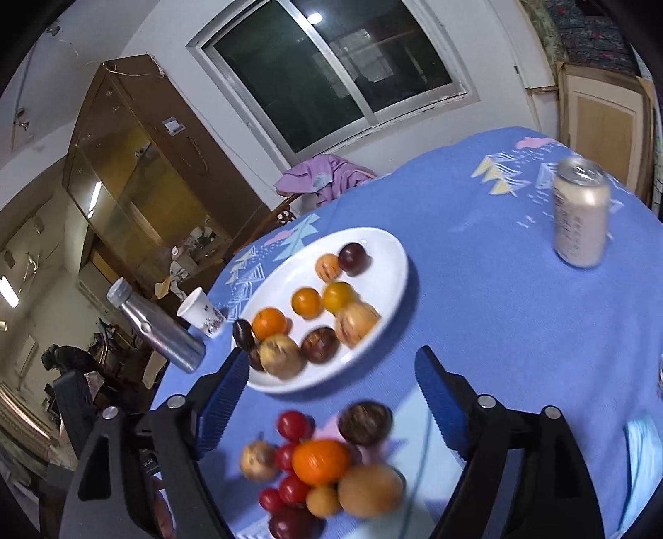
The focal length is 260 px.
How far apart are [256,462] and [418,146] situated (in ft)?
4.473

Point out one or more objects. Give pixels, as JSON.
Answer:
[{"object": "drink can", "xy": [580, 210]}]

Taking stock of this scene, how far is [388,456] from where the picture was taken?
161 mm

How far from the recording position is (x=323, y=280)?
14.01 inches

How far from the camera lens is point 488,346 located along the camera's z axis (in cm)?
17.9

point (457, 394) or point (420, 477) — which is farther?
point (420, 477)

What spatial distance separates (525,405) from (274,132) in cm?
161.4

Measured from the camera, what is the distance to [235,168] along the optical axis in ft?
4.417

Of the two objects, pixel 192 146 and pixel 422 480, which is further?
pixel 192 146

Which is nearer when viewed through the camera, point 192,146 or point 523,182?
point 523,182

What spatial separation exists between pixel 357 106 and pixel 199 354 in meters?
1.376

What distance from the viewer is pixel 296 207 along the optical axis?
1.434 metres

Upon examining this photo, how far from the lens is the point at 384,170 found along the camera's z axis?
1.249 metres

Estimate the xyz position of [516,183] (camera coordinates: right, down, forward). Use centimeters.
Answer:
(26.2, -14.1, 27.5)

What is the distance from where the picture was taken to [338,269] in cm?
34.6

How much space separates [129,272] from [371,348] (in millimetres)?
2190

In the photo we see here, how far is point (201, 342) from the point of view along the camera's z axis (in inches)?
17.55

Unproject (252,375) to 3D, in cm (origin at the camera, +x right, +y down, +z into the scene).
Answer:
(-9.4, 10.8, 27.4)
